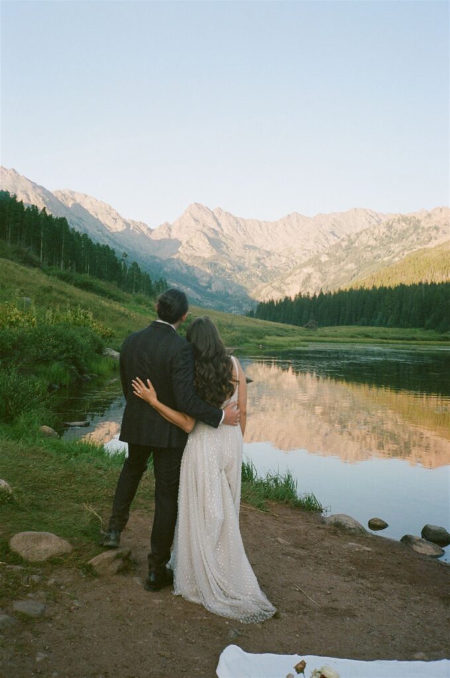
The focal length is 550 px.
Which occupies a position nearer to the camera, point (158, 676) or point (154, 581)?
point (158, 676)

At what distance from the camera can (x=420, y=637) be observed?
555cm

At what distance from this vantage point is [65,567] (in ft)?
20.7

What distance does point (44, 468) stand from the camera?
9812mm

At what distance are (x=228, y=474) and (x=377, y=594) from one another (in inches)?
103

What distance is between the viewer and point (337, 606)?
622 cm

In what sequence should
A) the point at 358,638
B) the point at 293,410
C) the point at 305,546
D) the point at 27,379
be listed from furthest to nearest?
the point at 293,410 → the point at 27,379 → the point at 305,546 → the point at 358,638

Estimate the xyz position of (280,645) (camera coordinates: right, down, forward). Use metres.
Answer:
(0.52, 2.86, 5.08)

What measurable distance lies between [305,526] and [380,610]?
334 centimetres

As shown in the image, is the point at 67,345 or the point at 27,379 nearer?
the point at 27,379

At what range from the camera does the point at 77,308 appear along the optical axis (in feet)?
124

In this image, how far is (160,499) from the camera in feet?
19.5

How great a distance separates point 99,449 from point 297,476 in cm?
491

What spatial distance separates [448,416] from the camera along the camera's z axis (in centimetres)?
2262

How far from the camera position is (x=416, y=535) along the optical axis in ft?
32.7

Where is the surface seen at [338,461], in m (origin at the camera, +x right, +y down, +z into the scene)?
(3.16, 3.43, 15.21)

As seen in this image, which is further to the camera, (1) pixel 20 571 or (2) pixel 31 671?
(1) pixel 20 571

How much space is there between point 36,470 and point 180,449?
4757 millimetres

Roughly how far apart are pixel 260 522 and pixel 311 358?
158ft

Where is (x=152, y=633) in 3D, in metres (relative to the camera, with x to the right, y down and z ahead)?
(-0.68, 2.77, 5.11)

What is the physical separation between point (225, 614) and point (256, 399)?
805 inches

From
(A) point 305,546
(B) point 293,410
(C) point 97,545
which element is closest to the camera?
(C) point 97,545

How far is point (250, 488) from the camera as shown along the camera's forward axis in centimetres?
1107
